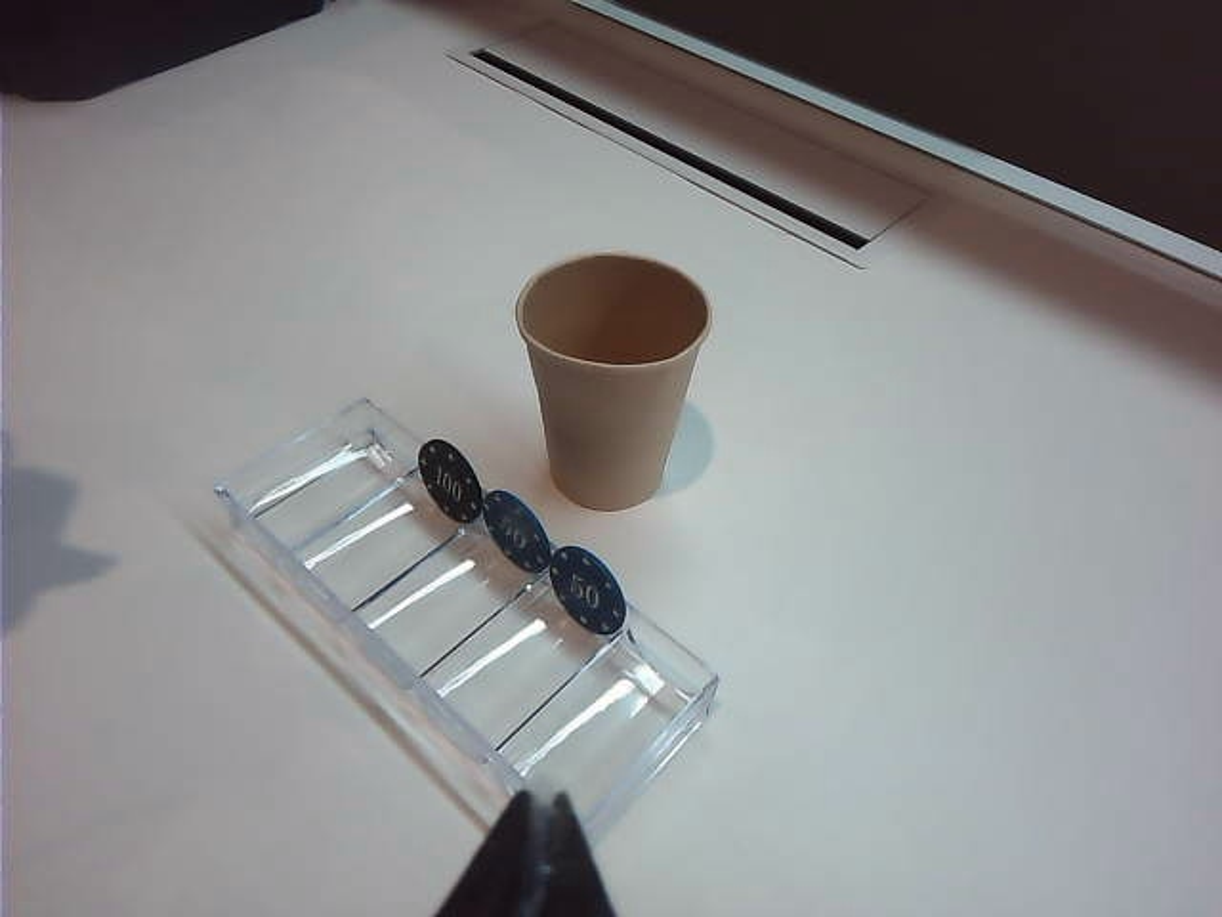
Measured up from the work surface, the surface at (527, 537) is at 1 inch.
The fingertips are 8 inches off the work surface.
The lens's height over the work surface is 12 inches.
